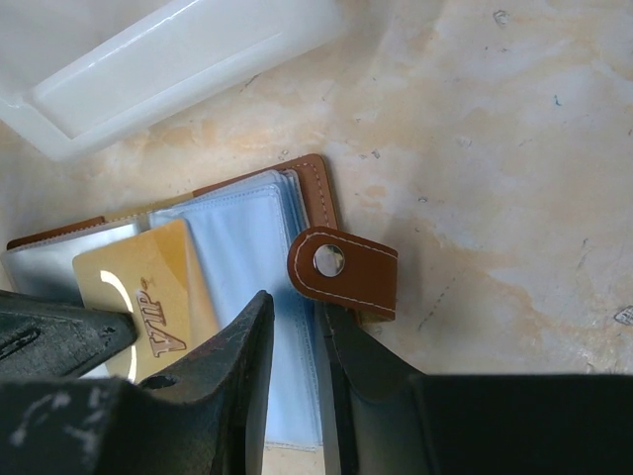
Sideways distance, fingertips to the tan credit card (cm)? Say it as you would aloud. Left six centimetres.
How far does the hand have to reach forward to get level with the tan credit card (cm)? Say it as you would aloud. Two centimetres.
